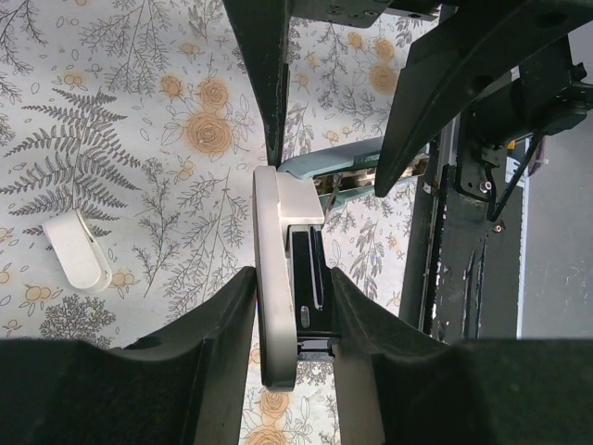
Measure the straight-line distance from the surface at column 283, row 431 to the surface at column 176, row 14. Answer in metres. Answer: 0.408
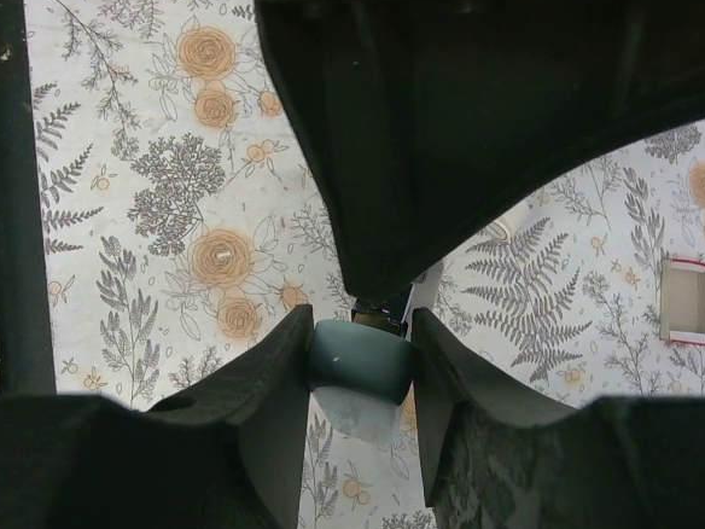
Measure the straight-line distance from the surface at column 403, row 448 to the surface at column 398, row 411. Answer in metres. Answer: 0.222
